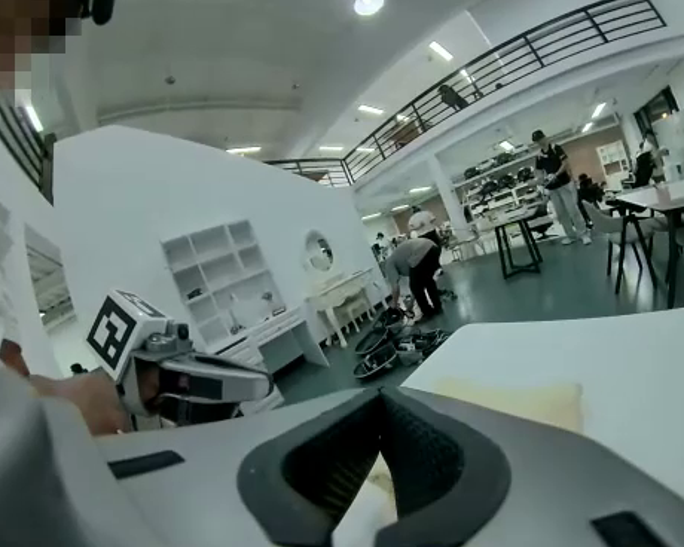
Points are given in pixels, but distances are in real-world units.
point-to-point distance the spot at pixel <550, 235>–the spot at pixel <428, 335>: 3.80 m.
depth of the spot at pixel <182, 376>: 0.19 m.
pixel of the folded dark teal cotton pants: Not in this picture.
